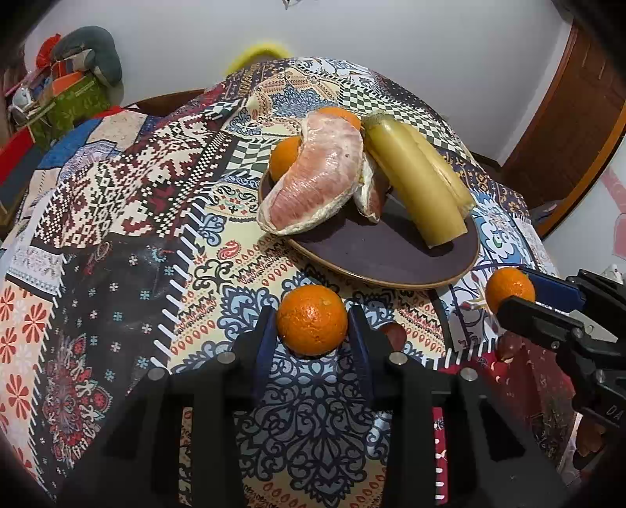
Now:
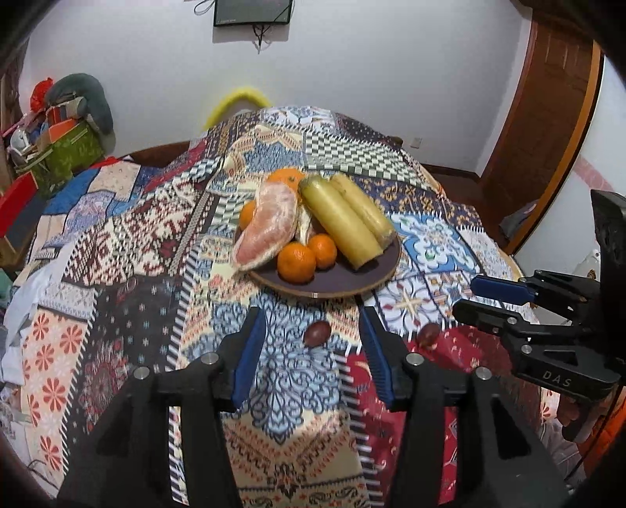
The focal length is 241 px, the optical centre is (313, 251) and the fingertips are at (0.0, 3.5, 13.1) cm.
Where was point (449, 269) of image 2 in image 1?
[516, 262]
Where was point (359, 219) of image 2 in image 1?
[439, 180]
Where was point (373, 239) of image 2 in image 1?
[456, 210]
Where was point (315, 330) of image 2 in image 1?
[391, 336]
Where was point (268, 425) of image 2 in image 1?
[315, 485]
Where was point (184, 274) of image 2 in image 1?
[182, 236]
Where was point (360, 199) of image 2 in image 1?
[434, 156]
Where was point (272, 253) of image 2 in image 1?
[328, 211]
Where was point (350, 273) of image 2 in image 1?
[425, 255]
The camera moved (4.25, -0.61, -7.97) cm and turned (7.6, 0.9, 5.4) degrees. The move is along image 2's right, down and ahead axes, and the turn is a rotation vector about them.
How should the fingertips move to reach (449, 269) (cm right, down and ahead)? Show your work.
Same point in image 1: (516, 262)
Lens distortion: too large to triangulate
Depth by eye: about 27.0 cm
Right of the camera: about 17.1 cm
Down from the camera: about 2.3 cm
Offset = (right, down, depth) - fingertips = (17.1, 2.3, 27.0) - (0.0, 3.5, 13.1) = (17.1, -1.2, 13.9) cm
Between the fingers? no
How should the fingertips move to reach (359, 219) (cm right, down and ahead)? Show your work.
Same point in image 1: (439, 180)
Lens distortion: too large to triangulate
Depth by eye: about 24.7 cm
Right of the camera = (x - centre x) * depth / focal length = (359 - 313) * 24.7 / 241 = 4.7 cm
Down from the camera = (y - centre y) * depth / focal length = (219 - 251) * 24.7 / 241 = -3.3 cm
Offset = (right, down, depth) - fingertips = (4.7, -3.3, 24.7) - (0.0, 3.5, 13.1) = (4.7, -6.8, 11.6) cm
Between the fingers? no
